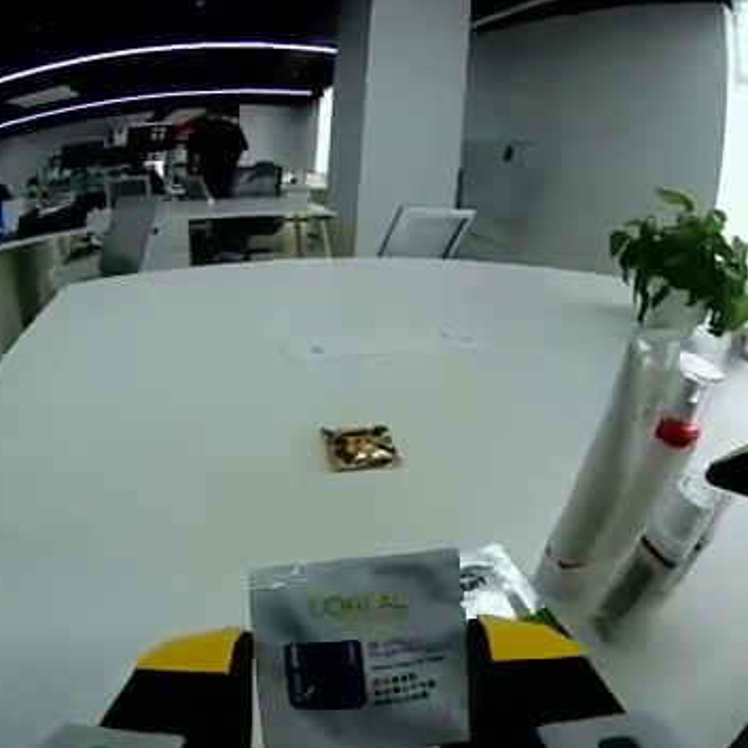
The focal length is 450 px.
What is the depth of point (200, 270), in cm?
98.1
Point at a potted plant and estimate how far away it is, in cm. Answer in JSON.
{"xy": [687, 274], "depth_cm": 71.4}
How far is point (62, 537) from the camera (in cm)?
28.6
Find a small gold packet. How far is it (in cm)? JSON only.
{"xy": [367, 448], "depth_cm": 41.1}
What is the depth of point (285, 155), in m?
5.637
